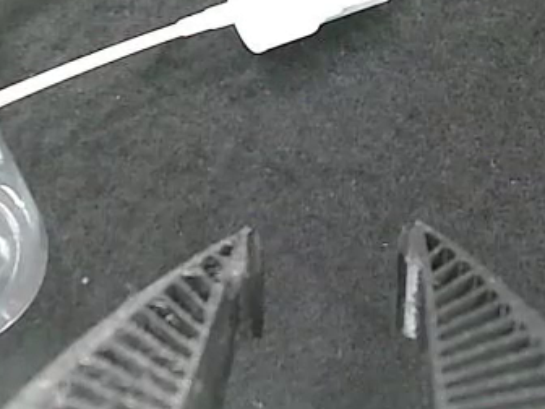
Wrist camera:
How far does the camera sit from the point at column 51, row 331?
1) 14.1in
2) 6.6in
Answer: 2
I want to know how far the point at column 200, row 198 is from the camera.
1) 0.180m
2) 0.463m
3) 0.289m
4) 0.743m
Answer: 1
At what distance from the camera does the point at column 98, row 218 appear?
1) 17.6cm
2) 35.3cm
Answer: 1
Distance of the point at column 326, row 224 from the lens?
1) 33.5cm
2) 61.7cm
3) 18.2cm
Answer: 3
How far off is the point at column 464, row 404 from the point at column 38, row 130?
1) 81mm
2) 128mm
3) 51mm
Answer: 2
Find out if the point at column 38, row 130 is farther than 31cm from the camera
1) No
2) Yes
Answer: 1
